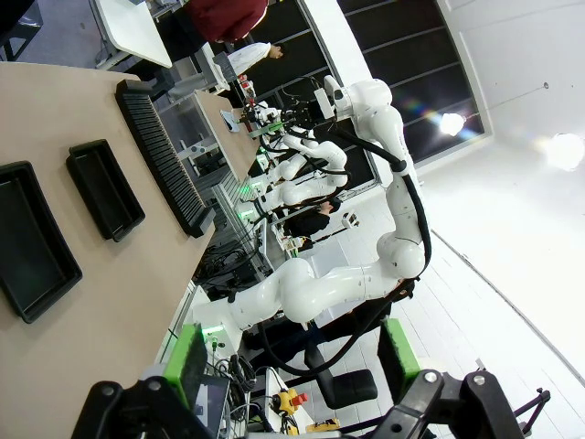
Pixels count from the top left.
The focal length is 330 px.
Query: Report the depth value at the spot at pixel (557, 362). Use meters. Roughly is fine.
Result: 1.61 m
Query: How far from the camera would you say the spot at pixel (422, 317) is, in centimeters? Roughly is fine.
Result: 270 cm
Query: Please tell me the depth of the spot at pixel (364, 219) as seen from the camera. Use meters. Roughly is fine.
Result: 4.52 m
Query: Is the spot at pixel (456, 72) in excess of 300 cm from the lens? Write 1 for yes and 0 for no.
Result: 1
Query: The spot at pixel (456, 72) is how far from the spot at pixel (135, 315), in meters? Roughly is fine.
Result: 5.47 m
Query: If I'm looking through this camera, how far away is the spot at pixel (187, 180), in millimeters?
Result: 1001 mm
